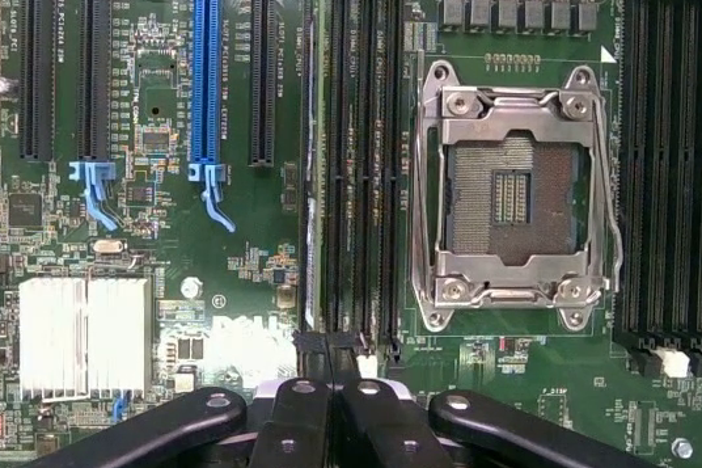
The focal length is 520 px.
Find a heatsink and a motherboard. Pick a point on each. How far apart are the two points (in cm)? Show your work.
Heatsink: pixel (85, 328), depth: about 18.3 cm
Motherboard: pixel (221, 114), depth: about 19.3 cm
Difference across the image: about 9.1 cm
Depth difference = 19.3 - 18.3 = 1.0 cm
Total distance = sqrt(difference across the image^2 + depth difference^2) = sqrt(9.1^2 + 1.0^2) = 9.2 cm
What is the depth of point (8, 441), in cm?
19.1
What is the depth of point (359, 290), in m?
0.20
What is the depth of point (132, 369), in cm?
18.4
